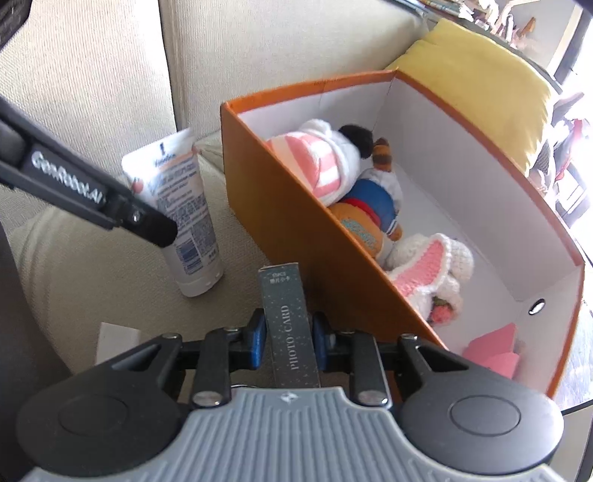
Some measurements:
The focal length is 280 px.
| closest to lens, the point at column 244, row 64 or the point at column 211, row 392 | the point at column 211, row 392 |
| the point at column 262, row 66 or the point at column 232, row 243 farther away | the point at column 262, row 66 |
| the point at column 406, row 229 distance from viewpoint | 290 millimeters |
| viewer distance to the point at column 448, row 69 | 539 millimeters |
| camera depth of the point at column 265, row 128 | 221 millimeters |
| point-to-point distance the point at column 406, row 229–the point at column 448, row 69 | 560 millimeters |
